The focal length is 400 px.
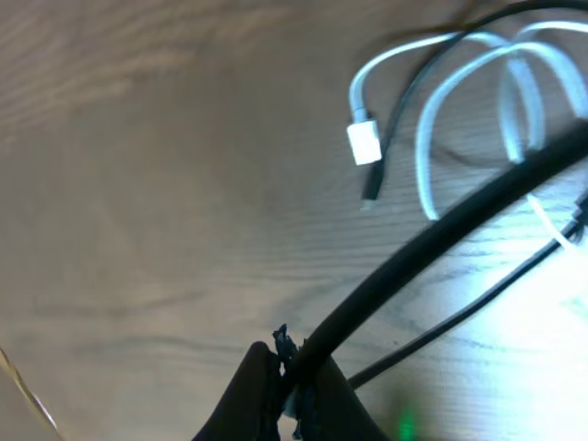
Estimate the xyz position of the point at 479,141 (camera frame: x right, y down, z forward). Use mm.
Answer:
(103, -44, 223)

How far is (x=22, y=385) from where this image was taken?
59.1 centimetres

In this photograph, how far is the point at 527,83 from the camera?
20.4 centimetres

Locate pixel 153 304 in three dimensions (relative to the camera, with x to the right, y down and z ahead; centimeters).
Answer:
(-13.9, 8.3, 39.1)

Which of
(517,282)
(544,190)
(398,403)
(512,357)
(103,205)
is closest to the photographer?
(544,190)

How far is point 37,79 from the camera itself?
32.4cm

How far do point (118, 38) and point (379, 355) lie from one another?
307mm

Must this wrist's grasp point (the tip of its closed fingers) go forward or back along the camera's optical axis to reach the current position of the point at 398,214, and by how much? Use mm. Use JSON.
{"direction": "forward", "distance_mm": 164}

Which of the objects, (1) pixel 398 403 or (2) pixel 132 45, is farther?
(1) pixel 398 403

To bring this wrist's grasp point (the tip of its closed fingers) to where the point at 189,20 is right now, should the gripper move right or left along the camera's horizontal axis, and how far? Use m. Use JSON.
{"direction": "left", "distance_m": 0.065}

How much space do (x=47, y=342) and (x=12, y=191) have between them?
8.66 inches

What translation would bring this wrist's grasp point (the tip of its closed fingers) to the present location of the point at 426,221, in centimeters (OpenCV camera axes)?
(8.7, -3.3, 15.9)

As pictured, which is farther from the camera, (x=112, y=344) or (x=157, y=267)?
(x=112, y=344)

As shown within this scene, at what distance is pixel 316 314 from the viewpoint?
12.56 inches

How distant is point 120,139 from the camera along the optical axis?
12.50 inches

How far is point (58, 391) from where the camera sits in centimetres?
55.7

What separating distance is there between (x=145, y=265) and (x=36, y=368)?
1.100ft

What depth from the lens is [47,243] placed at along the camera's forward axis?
41.5 cm

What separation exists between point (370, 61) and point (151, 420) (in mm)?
486

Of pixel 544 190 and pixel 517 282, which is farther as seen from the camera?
pixel 517 282

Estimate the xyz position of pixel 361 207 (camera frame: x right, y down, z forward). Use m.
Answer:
(0.045, -0.009, 0.266)

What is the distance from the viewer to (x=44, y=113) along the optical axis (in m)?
0.34

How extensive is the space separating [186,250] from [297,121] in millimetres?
155

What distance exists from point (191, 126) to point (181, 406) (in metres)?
0.33

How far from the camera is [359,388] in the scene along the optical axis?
33.6cm

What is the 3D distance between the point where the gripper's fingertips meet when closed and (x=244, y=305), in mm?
256

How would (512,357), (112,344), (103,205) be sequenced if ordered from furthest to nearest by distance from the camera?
(112,344) > (103,205) > (512,357)
